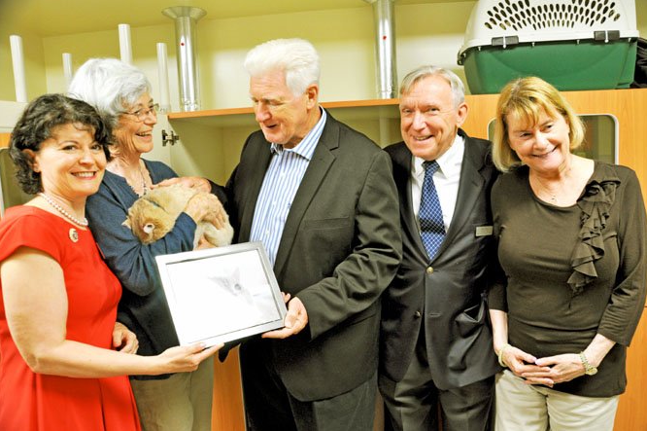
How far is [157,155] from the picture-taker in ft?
5.88

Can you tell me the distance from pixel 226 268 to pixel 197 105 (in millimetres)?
1139

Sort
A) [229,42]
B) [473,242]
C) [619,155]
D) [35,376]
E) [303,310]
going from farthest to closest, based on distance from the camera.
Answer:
[229,42], [619,155], [473,242], [303,310], [35,376]

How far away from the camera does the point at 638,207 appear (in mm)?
1235

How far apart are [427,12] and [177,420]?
199 cm

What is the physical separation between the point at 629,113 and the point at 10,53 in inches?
106

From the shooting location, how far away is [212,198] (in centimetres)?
128

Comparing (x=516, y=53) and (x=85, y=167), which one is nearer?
(x=85, y=167)

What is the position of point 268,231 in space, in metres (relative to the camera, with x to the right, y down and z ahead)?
(-0.16, 0.05, 1.36)

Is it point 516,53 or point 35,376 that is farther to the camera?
point 516,53

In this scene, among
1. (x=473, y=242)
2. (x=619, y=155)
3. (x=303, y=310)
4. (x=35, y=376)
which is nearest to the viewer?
(x=35, y=376)

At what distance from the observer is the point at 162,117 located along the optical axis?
182 centimetres

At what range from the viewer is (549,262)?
126 cm

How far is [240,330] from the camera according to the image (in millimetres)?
1120

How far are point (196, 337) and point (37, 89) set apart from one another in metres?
2.00

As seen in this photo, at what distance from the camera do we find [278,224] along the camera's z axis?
1.34 m

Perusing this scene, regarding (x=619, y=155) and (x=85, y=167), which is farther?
(x=619, y=155)

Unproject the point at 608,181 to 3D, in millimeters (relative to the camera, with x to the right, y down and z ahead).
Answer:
(776, -93, 1246)

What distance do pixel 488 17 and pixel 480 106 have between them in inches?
12.6

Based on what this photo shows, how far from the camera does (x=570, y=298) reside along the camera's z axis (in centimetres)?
127

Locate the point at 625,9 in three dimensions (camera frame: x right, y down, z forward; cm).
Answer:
(107, -73, 163)

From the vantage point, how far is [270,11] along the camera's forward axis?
2.20m

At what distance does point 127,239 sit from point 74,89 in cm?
42
